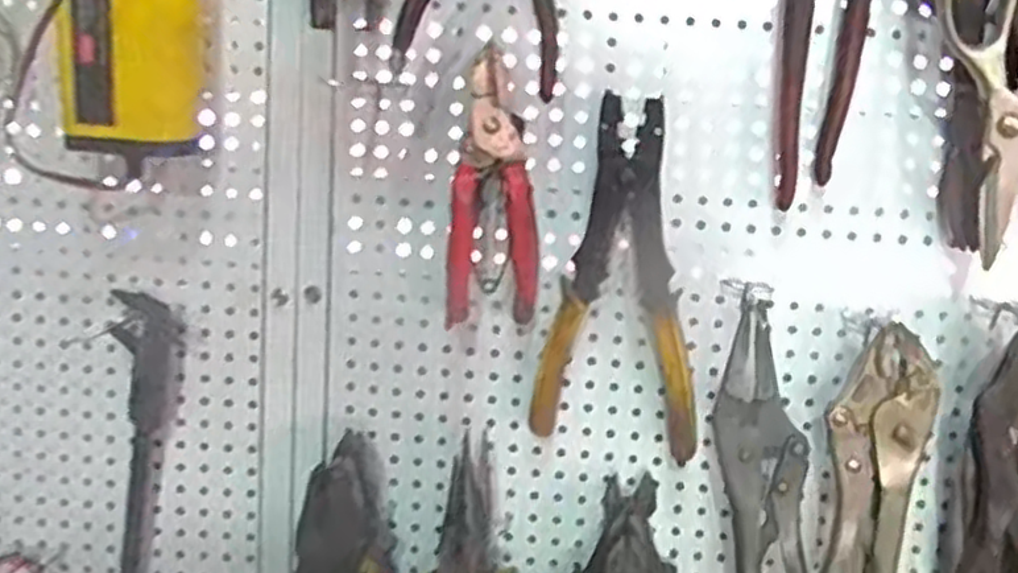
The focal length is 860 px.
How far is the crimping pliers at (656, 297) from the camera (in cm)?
53.9
